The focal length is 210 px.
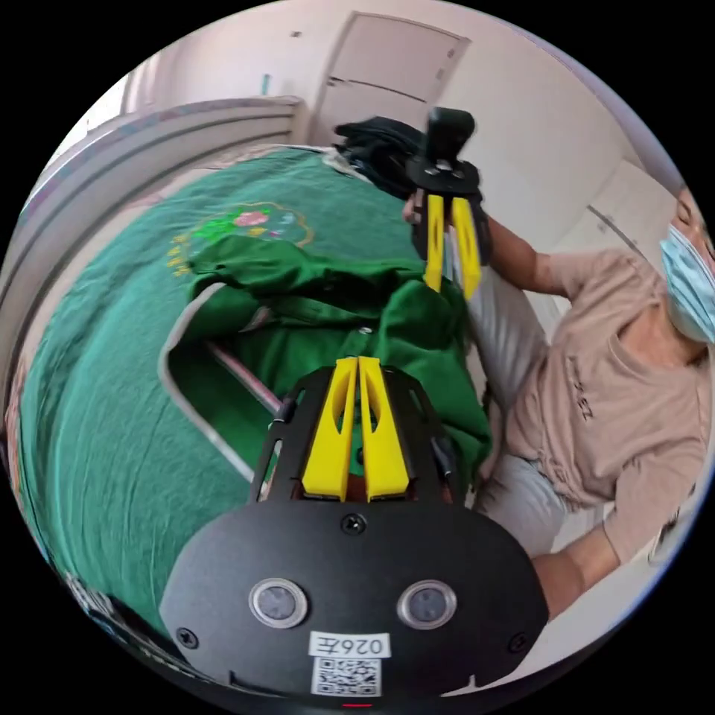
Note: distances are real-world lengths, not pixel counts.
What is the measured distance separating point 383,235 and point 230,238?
1.045 ft

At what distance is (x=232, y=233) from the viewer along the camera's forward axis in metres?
0.31

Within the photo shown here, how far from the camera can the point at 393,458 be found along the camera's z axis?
0.228ft

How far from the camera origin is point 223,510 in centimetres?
14.7

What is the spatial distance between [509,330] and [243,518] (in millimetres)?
560

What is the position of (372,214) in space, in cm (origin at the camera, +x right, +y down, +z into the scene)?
(3.1, -38.0, 46.2)

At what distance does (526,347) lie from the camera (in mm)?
407

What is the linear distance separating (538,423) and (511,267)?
1.086 ft

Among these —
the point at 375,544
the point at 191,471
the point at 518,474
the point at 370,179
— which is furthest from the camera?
the point at 370,179

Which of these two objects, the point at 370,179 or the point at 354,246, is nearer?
the point at 354,246

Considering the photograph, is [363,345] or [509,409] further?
[509,409]

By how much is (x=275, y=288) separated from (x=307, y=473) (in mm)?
246

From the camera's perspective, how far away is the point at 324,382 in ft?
0.33

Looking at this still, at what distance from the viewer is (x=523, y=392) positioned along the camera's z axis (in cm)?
38.3

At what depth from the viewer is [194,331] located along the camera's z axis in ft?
0.60

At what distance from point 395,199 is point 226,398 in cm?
73.1

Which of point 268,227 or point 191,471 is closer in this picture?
point 191,471

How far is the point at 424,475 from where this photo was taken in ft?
0.21

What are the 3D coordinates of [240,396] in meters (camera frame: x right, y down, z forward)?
(-0.124, 0.035, 0.196)

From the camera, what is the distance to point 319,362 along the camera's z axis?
0.24m

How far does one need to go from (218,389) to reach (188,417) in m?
0.05

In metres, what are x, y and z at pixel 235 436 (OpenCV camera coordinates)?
(-0.120, 0.071, 0.176)

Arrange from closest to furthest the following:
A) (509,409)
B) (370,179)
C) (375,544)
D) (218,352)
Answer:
(375,544)
(218,352)
(509,409)
(370,179)
